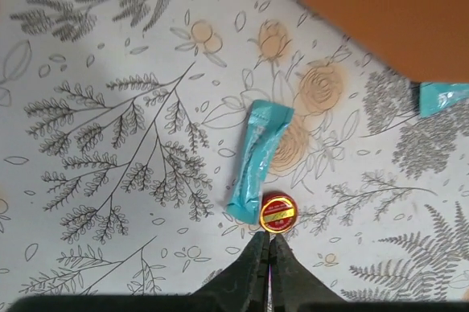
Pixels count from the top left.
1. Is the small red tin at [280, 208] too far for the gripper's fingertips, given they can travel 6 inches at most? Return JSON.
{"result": false}
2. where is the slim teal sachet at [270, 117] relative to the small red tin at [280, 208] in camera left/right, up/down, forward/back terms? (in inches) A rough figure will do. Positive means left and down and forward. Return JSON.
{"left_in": 0, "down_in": -2, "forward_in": -1}
